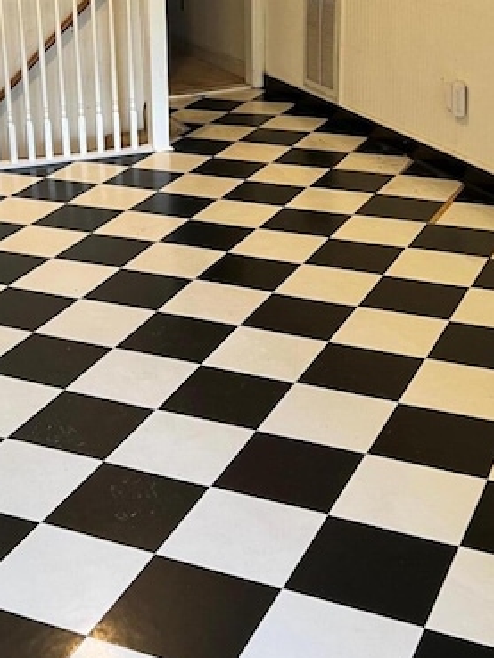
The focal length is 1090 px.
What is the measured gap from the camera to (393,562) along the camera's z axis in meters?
2.34

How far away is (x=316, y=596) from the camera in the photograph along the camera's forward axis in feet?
7.32

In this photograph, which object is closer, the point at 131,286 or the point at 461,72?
the point at 131,286

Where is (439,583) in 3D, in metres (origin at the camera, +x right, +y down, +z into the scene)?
(0.37, 0.50, 2.28)

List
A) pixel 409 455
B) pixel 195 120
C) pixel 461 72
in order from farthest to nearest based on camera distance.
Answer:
1. pixel 195 120
2. pixel 461 72
3. pixel 409 455

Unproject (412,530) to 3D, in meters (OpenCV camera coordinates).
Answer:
(0.35, 0.42, 2.44)

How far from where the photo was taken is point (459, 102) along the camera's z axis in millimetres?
4406

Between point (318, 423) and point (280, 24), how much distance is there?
3676mm

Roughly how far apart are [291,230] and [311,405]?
132cm

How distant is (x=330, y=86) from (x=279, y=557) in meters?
3.59

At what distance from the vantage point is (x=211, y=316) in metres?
3.41

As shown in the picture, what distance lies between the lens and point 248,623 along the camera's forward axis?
216 cm

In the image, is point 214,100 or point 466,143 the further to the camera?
point 214,100

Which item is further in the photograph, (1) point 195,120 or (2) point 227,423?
(1) point 195,120

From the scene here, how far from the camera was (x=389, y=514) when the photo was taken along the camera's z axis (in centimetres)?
249

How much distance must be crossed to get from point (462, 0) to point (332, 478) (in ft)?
7.91

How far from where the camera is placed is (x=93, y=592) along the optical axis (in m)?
2.22

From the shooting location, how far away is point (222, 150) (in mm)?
5111

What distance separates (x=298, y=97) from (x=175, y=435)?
3552 millimetres

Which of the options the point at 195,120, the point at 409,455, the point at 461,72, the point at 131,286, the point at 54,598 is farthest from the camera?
the point at 195,120

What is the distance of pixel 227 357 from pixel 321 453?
551 mm

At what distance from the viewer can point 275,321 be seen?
338 centimetres

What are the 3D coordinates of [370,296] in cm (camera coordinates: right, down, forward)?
(39, -11, 356)
